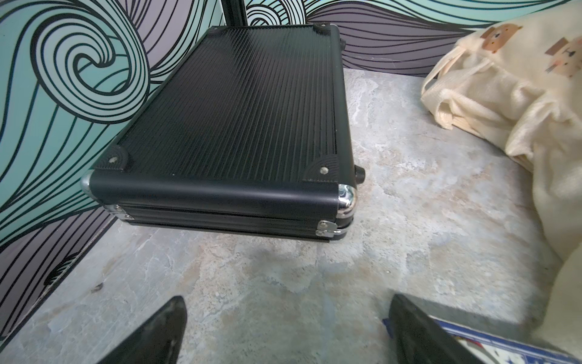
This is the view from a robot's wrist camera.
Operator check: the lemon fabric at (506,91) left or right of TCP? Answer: right
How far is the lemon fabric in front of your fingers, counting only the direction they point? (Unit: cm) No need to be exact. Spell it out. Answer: fifteen centimetres
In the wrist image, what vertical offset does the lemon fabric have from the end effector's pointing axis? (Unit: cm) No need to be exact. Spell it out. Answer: up: seven centimetres
